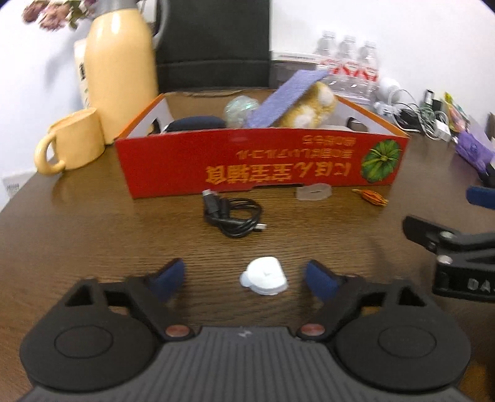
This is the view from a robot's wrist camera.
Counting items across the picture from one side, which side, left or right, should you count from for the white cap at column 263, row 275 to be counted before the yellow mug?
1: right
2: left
1
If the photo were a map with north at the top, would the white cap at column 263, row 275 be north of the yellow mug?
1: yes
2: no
2
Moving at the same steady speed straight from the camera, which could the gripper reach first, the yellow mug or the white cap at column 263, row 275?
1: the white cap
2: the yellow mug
1
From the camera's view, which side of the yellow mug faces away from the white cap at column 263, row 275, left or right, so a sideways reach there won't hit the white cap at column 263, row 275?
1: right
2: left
2
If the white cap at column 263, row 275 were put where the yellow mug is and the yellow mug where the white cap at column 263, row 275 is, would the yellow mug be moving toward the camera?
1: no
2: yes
2
